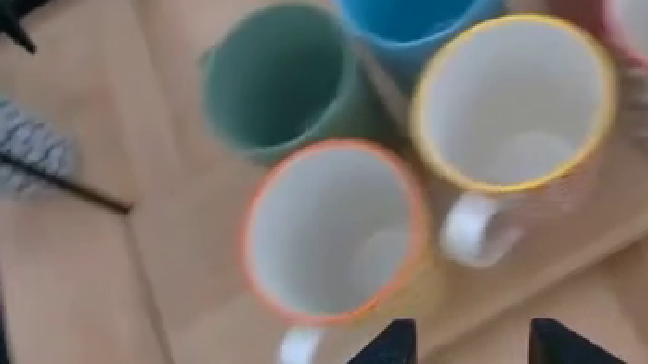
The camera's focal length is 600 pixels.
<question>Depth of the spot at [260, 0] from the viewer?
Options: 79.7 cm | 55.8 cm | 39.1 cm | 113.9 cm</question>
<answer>55.8 cm</answer>
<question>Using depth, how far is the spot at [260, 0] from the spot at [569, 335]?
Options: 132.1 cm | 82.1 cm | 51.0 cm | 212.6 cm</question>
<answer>51.0 cm</answer>
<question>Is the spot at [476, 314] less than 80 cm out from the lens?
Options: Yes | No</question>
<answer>Yes</answer>
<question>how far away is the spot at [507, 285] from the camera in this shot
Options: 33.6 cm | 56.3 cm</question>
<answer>33.6 cm</answer>
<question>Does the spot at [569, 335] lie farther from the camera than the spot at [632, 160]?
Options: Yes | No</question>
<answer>No</answer>
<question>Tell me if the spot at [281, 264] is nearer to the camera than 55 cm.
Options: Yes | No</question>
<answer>Yes</answer>
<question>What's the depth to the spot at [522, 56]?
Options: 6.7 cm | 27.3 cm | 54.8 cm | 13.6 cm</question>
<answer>27.3 cm</answer>
